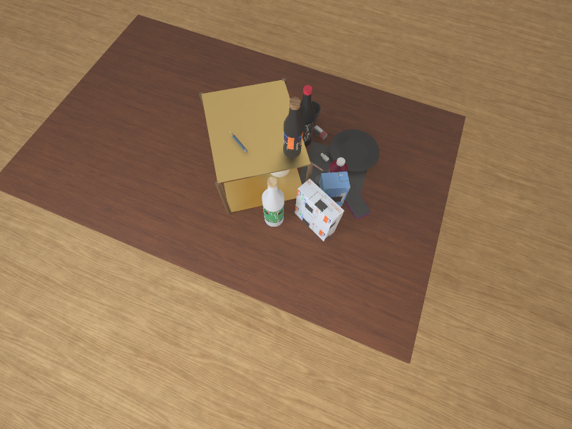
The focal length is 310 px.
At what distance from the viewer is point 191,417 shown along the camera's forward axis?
1544 mm

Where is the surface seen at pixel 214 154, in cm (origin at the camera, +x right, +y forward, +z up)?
(-23.7, 103.5, 19.9)

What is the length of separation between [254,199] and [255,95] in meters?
0.390

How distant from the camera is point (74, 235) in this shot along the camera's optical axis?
189.3 cm

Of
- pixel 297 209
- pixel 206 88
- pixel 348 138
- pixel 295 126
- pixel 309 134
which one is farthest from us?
pixel 206 88

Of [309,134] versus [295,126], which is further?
[309,134]

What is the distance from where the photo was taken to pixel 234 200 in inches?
48.90

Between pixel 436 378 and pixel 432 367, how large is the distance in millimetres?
51

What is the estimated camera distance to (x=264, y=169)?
1.017 metres

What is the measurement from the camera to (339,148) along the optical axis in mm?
1347

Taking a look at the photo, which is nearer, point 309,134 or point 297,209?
point 297,209

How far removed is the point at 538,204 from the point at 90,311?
281.7cm

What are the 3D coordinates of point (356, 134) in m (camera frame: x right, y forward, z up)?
(0.310, 1.367, 0.351)

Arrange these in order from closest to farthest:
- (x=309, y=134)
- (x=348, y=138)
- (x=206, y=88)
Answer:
(x=309, y=134) < (x=348, y=138) < (x=206, y=88)

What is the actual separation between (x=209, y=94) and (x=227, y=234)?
20.56 inches

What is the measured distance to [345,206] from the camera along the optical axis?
1.247 metres

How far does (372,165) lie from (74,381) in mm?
1823

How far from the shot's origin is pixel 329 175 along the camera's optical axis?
3.633 feet

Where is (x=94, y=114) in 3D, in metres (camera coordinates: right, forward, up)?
(-0.867, 1.400, 0.450)

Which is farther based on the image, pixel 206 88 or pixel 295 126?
pixel 206 88

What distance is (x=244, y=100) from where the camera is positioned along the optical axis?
112.5 centimetres

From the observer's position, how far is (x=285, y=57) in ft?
8.155

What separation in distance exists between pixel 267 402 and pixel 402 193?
1.226 metres
